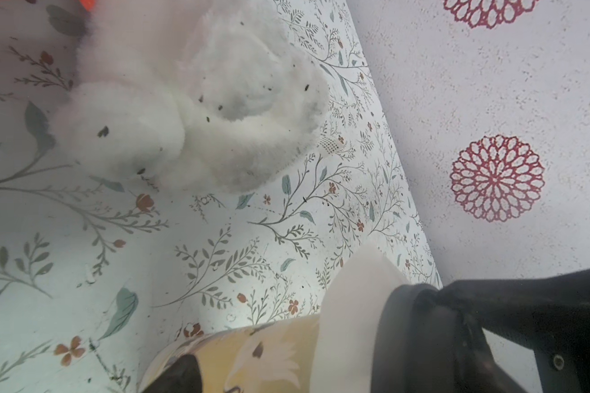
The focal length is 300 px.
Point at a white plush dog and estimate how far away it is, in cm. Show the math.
Pixel: (187, 61)
Edges: (63, 148), (278, 18)
Span in the image = sqrt((278 - 63)^2 + (148 - 18)^2) = 251 px
Physical span: about 11.5 cm
Distance = focal length * physical span / span in the image = 300 * 11.5 / 251 = 13.7 cm
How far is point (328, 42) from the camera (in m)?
0.479
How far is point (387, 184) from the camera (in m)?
0.505
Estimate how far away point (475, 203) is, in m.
0.657
